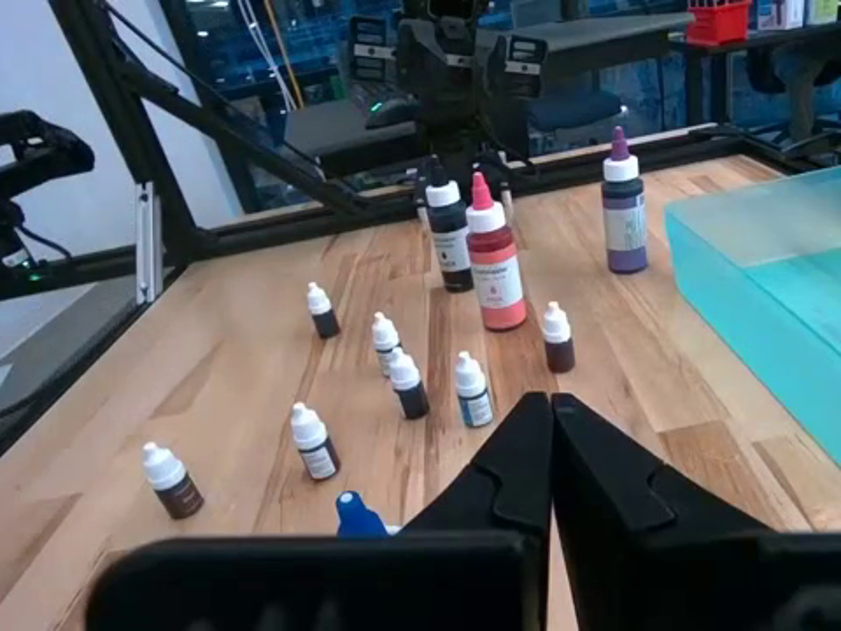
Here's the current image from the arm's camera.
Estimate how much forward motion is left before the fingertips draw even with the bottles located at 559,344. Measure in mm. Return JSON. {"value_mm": 248}
